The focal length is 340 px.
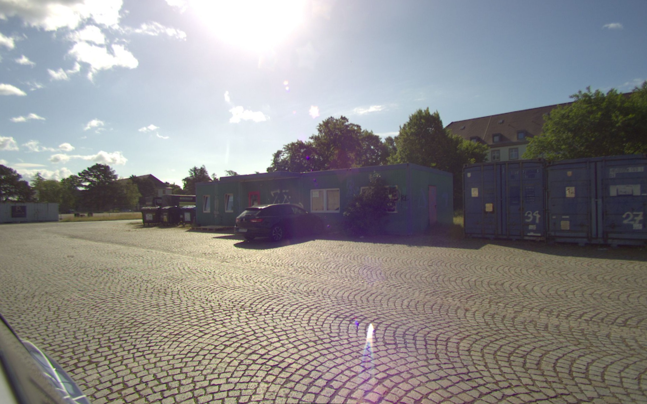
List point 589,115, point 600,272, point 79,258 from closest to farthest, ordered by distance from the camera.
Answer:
point 600,272
point 79,258
point 589,115

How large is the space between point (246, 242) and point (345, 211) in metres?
5.17

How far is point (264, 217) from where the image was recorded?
1275cm

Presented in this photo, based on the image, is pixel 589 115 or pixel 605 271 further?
pixel 589 115

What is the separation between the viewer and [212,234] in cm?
1638

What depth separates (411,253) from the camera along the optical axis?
357 inches

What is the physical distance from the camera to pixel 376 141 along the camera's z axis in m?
74.4

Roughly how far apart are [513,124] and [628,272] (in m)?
68.7

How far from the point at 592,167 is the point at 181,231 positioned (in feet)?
62.3

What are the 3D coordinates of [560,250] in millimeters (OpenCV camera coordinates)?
(6247, 1256, 8663)

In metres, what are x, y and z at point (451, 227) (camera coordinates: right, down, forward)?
(6.40, 1.26, 16.20)

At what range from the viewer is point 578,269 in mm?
6490

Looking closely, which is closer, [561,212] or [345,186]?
[561,212]

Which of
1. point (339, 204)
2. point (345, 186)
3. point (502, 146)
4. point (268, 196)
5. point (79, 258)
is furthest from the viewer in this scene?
point (502, 146)

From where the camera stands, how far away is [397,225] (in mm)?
14249

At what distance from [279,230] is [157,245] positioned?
4873 millimetres

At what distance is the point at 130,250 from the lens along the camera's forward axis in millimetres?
11282

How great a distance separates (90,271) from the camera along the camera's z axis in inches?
293

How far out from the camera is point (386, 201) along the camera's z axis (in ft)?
46.5

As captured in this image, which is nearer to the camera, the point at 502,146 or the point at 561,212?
the point at 561,212

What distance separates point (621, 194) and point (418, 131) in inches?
1205

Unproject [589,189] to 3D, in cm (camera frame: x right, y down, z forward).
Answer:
(803, -33, 997)

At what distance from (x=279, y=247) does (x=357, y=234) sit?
3.93m
